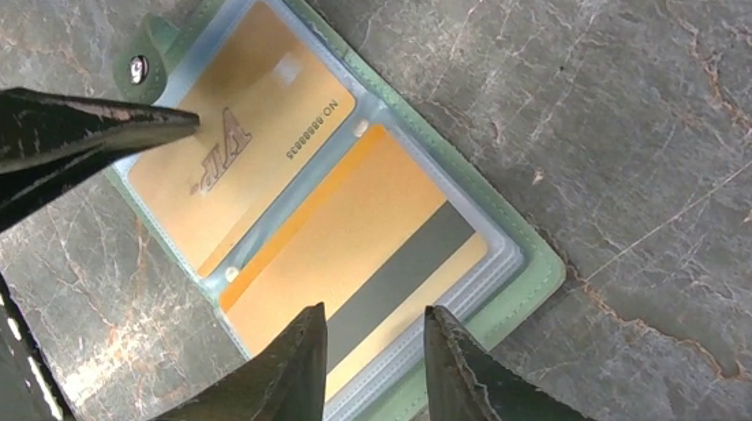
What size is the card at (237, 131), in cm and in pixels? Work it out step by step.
Actual size ≈ 8.5 cm
Edge pixels: (158, 224), (309, 49)
Size in pixels = √((309 − 158)² + (224 − 49)²) = 231 px
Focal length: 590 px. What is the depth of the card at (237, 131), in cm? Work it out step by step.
Distance = focal length × actual size ÷ size in pixels = 590 × 8.5 ÷ 231 = 21.7 cm
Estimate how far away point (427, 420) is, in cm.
19.6
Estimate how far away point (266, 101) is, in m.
0.20
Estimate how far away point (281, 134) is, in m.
0.20
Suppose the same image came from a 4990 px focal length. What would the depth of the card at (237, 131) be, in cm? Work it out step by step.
Distance = focal length × actual size ÷ size in pixels = 4990 × 8.5 ÷ 231 = 183.6 cm
